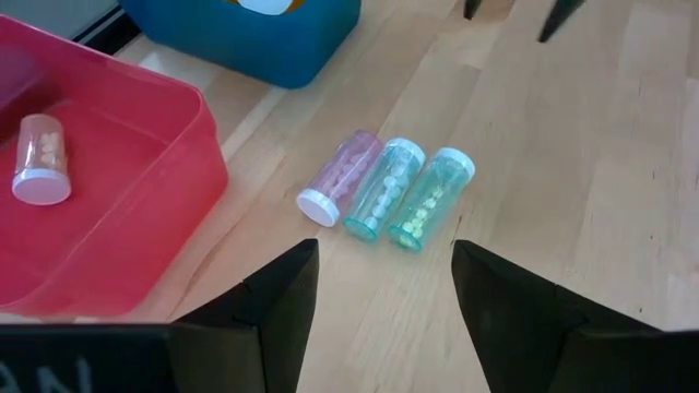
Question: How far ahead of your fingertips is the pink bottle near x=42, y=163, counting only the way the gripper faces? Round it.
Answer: That'd be 5 in.

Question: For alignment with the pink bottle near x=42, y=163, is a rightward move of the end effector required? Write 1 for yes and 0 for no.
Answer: 0

